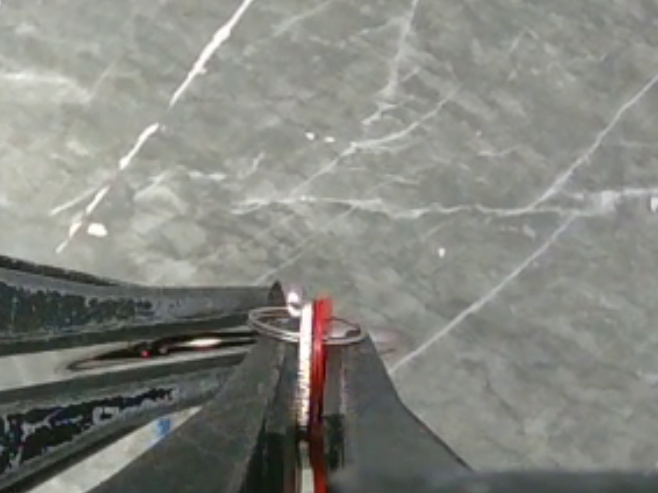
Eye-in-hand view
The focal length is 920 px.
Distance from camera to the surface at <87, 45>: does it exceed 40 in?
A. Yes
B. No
B. No
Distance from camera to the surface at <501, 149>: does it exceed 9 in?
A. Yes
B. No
A. Yes
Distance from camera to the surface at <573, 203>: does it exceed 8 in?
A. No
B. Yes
B. Yes
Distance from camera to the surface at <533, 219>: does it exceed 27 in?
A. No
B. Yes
A. No
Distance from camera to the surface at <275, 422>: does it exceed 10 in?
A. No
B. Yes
A. No
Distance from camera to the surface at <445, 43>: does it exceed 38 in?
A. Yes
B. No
B. No
